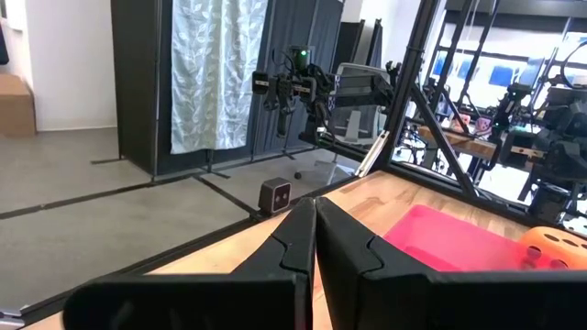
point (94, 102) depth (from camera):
2.83m
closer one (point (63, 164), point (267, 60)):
Point (63, 164)
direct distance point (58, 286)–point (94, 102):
2.13m
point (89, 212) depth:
1.78m
